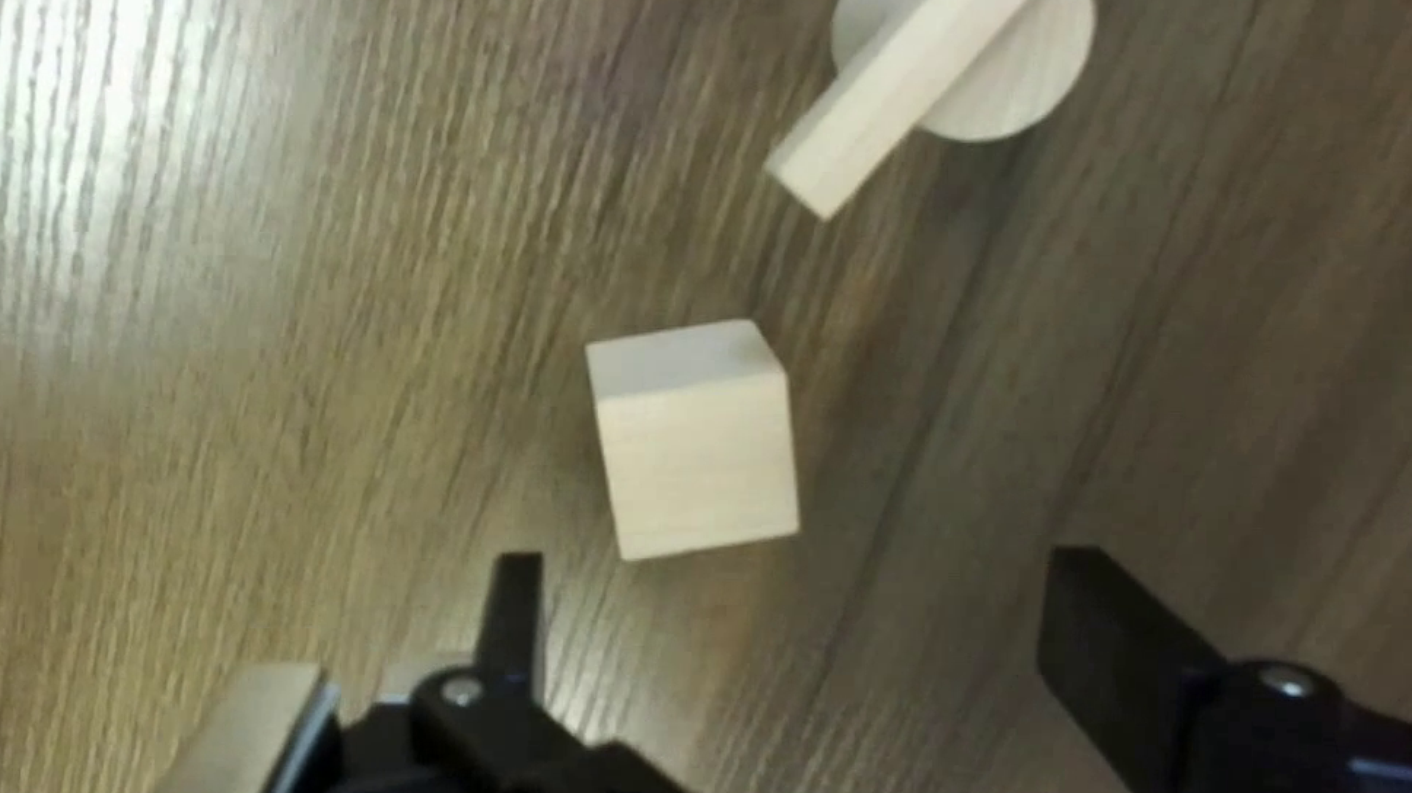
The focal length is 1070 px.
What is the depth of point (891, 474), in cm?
20.9
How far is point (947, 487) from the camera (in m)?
0.211
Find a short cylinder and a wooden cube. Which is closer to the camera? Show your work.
Short cylinder: pixel (1015, 77), depth ~ 14.5 cm
Wooden cube: pixel (700, 455), depth ~ 16.9 cm
Comparison: 14.5 < 16.9
Closer: short cylinder
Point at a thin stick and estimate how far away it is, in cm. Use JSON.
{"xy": [919, 77], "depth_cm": 13.7}
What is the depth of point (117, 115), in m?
0.173
